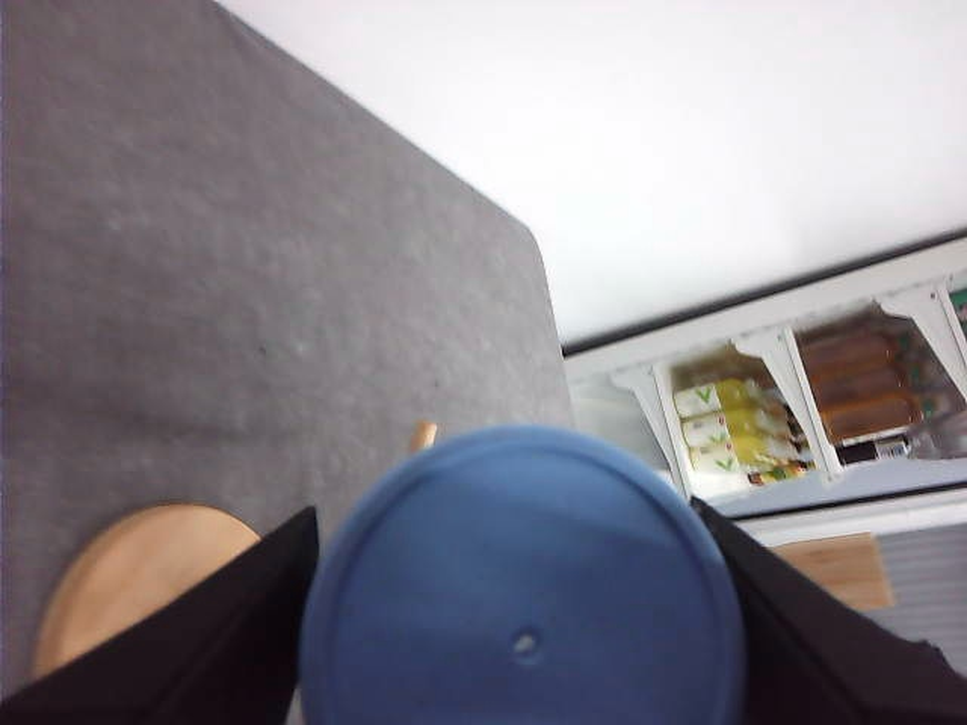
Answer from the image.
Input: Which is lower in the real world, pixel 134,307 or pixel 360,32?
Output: pixel 134,307
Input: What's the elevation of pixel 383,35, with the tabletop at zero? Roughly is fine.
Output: approximately 8 cm
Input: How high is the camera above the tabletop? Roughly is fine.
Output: approximately 35 cm
